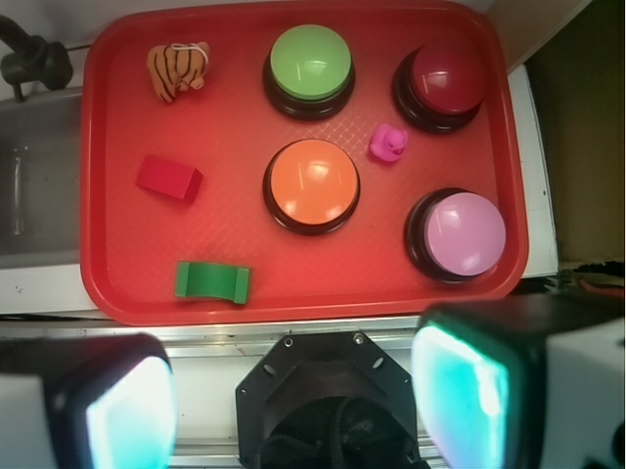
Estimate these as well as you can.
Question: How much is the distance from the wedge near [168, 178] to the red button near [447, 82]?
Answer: I'd say 10.3 in.

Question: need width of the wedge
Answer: 1.2 in wide.

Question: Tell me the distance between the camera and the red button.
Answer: Around 10.9 in.

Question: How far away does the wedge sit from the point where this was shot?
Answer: Maybe 11.3 in.

